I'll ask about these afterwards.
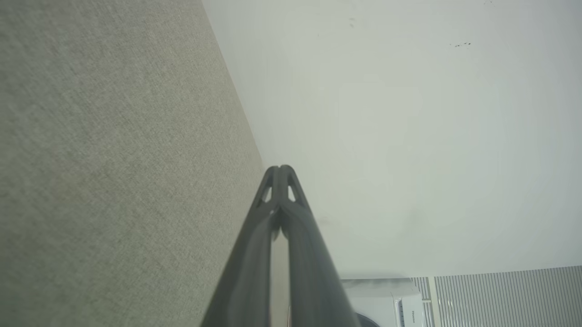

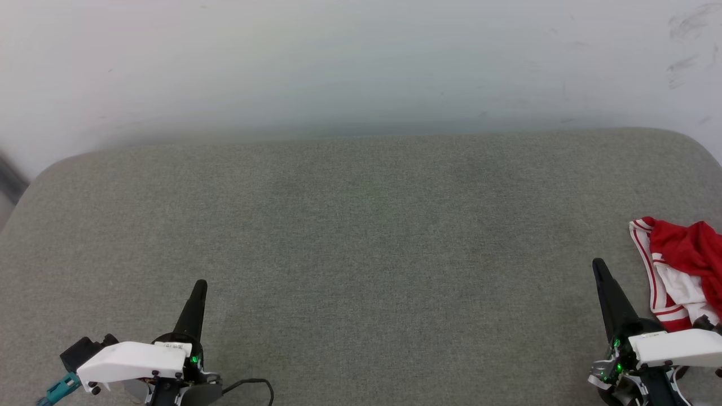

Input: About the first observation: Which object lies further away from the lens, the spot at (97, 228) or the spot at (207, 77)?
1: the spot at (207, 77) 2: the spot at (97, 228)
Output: 1
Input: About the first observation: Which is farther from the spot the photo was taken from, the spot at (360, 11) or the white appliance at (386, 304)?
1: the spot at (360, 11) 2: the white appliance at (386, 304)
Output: 2
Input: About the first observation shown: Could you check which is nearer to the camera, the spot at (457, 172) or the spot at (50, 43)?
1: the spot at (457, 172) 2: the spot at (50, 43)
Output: 2
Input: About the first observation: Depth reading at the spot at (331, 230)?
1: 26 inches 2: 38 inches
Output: 2
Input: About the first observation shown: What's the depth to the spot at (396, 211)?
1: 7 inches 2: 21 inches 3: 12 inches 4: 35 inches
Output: 4
